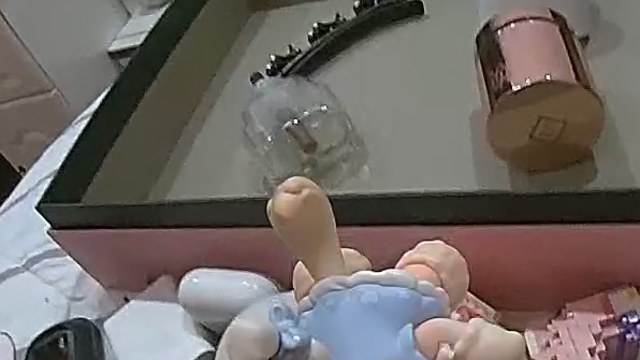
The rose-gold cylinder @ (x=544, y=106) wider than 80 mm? No
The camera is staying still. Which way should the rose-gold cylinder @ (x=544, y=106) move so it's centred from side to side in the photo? Left
